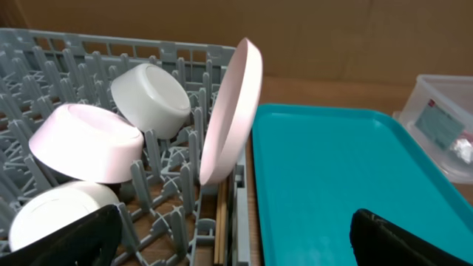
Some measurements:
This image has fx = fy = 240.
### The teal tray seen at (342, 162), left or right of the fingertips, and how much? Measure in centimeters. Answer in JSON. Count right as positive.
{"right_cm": 17.6}

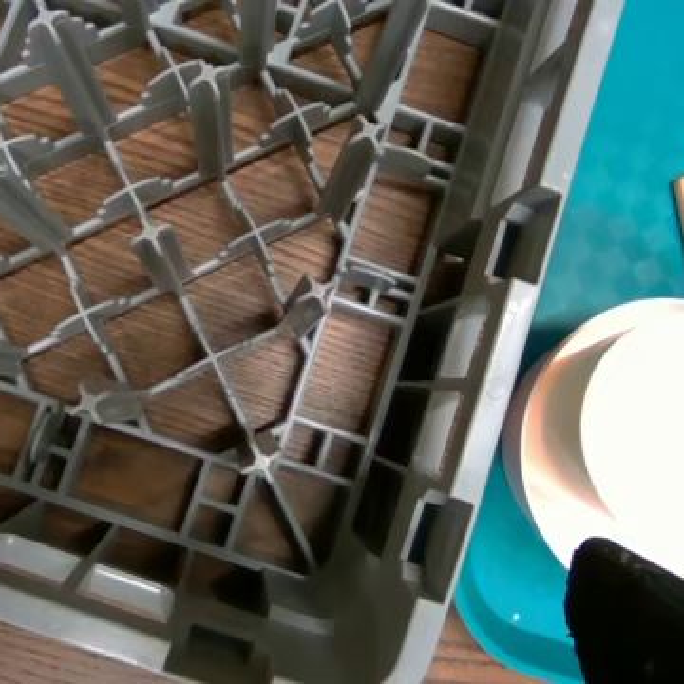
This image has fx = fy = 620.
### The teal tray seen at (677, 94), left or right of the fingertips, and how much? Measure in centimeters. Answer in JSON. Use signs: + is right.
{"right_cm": 19.2}

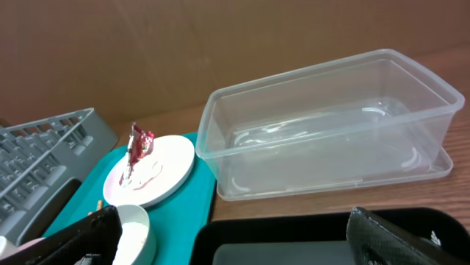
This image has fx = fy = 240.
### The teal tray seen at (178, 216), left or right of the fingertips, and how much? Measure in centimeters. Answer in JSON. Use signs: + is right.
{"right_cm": -8.6}

